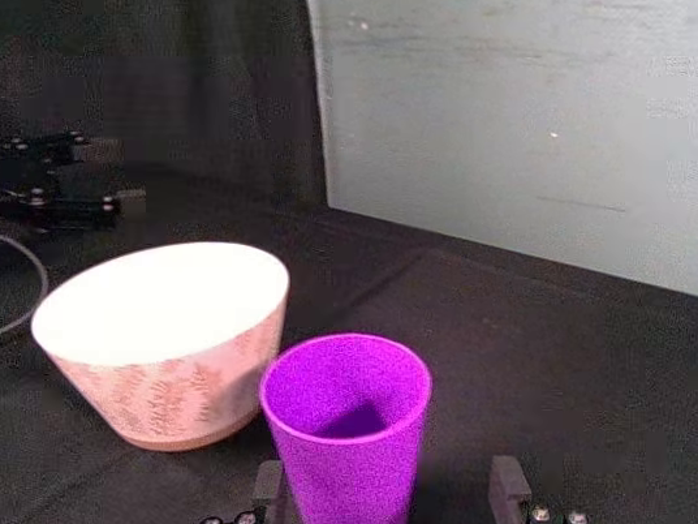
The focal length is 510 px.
Measure the width of the bowl from the image.
~10.8 centimetres.
Is the bowl or is the purple cup the farther one from the camera?
The bowl.
